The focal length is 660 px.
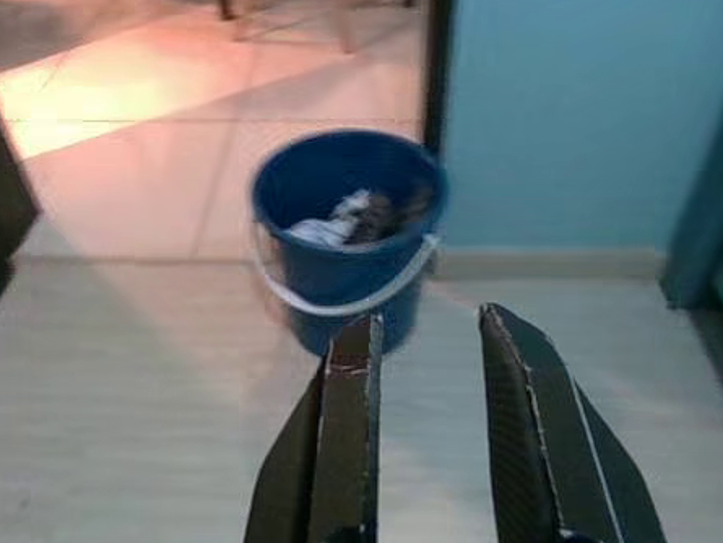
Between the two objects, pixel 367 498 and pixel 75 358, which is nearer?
pixel 367 498

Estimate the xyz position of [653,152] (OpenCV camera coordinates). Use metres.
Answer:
(0.443, -0.181, 1.003)

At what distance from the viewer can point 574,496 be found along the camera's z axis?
2.78 inches

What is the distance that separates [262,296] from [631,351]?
0.612 metres

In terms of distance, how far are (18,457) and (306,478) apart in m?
1.011

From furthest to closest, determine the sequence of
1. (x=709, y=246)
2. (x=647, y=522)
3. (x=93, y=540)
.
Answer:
(x=709, y=246)
(x=93, y=540)
(x=647, y=522)

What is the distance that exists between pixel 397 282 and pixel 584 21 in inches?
16.64

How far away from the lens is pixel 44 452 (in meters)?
0.939

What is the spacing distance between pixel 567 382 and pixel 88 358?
3.538 ft

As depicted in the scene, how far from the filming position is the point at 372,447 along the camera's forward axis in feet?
0.259

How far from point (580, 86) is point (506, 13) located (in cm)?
15.9

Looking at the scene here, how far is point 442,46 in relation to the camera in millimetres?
906

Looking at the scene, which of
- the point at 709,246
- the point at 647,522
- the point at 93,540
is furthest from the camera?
the point at 709,246

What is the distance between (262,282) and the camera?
118.0 cm

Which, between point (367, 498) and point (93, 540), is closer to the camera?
point (367, 498)

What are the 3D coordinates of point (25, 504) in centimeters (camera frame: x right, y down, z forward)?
(-44.9, 31.1, 88.8)

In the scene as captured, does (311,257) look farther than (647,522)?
Yes

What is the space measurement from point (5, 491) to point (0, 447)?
0.072 metres

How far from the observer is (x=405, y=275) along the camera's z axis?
90.1 cm

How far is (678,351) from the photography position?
1.068 metres

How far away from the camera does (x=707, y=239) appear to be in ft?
3.350

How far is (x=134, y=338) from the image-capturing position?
108.4cm

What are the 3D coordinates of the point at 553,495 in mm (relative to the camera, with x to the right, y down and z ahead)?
(20, 23, 71)
